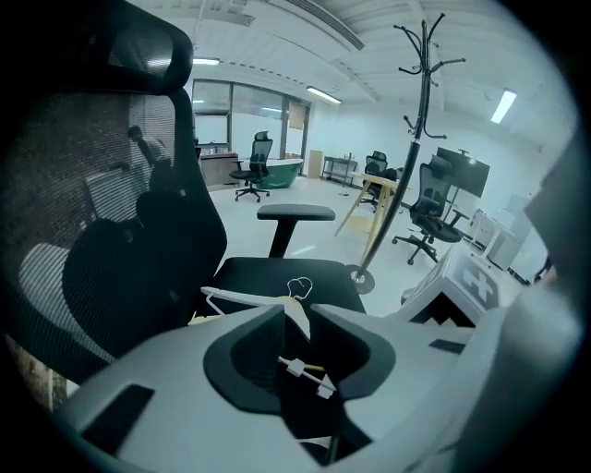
Question: How far away from the viewer does pixel (295, 196) sit? Answer in meters. Reply in plain English.
Answer: Seen from the camera, pixel (295, 196) lies at a depth of 3.5 m.

Question: Seen from the camera, which is farther off, pixel (308, 148) or pixel (366, 303)? Reply in plain English.
Answer: Of pixel (308, 148) and pixel (366, 303), the one with the larger depth is pixel (308, 148).

Question: Could you estimate how far pixel (388, 158) is from the camera? Answer in meters. Reply in plain English.
Answer: Relative to the camera, pixel (388, 158) sits at a depth of 4.2 m.

Question: How far back from pixel (259, 163) is pixel (265, 129) along the optical axis? Answer in meters. Reply in plain English.
Answer: The depth of pixel (265, 129) exceeds that of pixel (259, 163) by 2.0 m.

Question: What's the distance from my viewpoint to pixel (264, 174)? Answer in meters. Reply in plain English.
Answer: The range from the camera to pixel (264, 174) is 2.8 m.

Question: Distance from pixel (366, 303) to pixel (295, 196)? Answer in meters. Reply in plain English.
Answer: Straight-line distance, pixel (295, 196) to pixel (366, 303): 2.9 m.

Question: Distance between pixel (308, 148) and pixel (264, 174) please
Answer in meters. Reply in plain English.
Answer: distance from pixel (308, 148) to pixel (264, 174) is roughly 4.0 m

